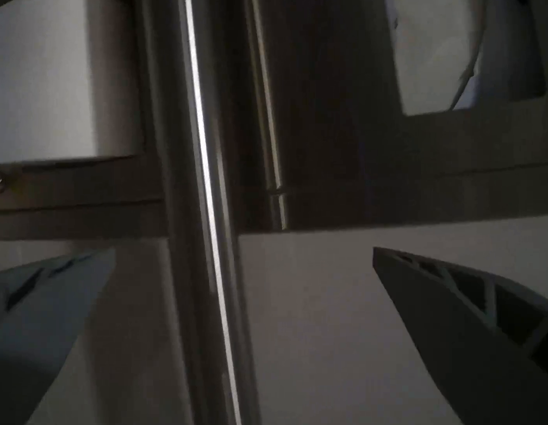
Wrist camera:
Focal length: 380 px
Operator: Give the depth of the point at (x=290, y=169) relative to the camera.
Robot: Around 0.242 meters.
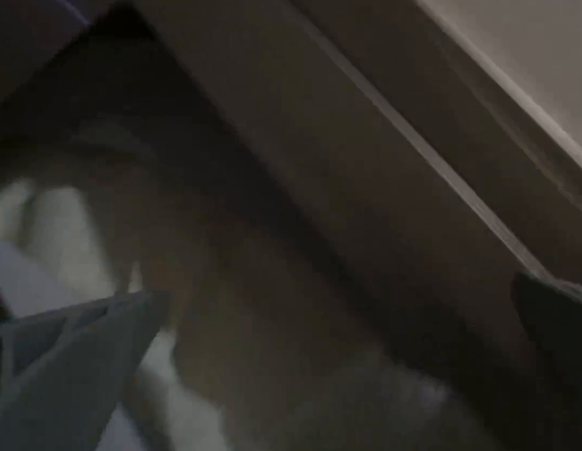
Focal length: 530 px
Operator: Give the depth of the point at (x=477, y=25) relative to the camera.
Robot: Around 0.130 meters.
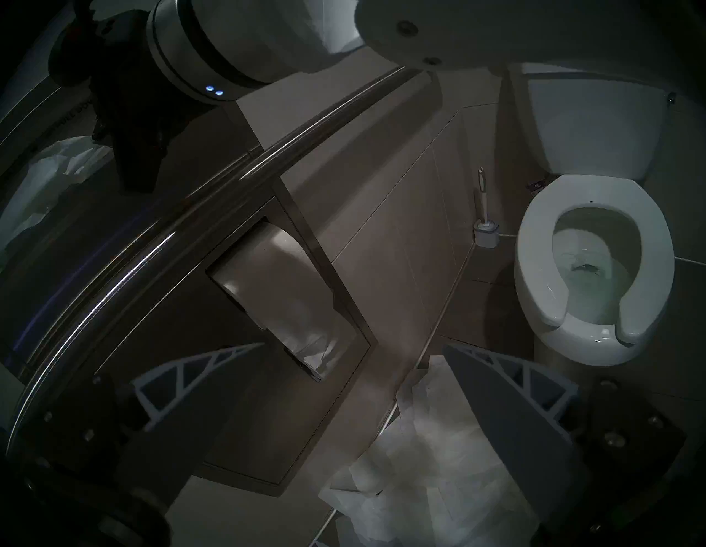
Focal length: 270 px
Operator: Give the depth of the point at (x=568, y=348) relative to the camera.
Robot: Around 0.443 meters.
